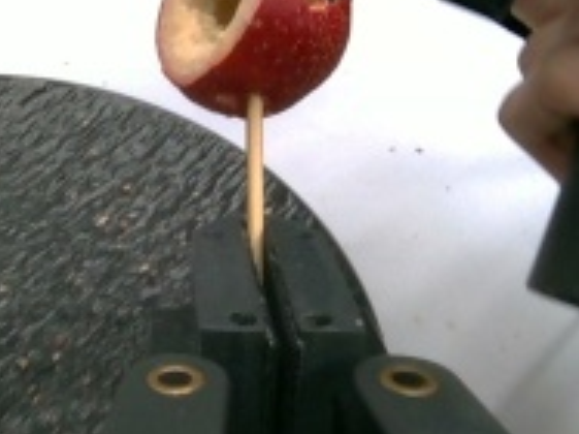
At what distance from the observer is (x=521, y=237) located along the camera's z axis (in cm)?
31.0

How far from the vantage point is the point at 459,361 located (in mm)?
242

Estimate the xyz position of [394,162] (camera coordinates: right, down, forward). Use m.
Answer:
(0.047, -0.025, 0.323)

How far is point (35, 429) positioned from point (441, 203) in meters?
0.206

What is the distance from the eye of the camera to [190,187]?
238 mm

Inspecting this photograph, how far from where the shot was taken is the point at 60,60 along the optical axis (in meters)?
0.296

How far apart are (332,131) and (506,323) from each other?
117mm

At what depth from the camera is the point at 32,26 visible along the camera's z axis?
1.014 ft

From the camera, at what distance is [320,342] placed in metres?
0.076

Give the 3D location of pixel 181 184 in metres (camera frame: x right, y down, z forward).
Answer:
(-0.039, -0.012, 0.237)

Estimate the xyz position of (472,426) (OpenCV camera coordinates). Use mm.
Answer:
(17, 20, 66)

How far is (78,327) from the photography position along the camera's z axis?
7.39 inches

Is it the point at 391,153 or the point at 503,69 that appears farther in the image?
the point at 503,69

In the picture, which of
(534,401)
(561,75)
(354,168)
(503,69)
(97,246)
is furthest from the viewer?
(503,69)

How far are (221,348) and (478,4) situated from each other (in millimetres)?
115

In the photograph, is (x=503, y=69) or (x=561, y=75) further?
(x=503, y=69)

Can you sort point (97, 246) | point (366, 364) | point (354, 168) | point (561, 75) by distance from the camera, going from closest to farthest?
1. point (366, 364)
2. point (561, 75)
3. point (97, 246)
4. point (354, 168)

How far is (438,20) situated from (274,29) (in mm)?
409

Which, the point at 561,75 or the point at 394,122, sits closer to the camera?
the point at 561,75

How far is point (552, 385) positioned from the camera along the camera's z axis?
0.249 m

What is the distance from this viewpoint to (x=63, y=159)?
0.230 metres

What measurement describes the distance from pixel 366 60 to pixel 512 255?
147 millimetres

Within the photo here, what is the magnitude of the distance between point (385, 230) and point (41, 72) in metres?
0.162
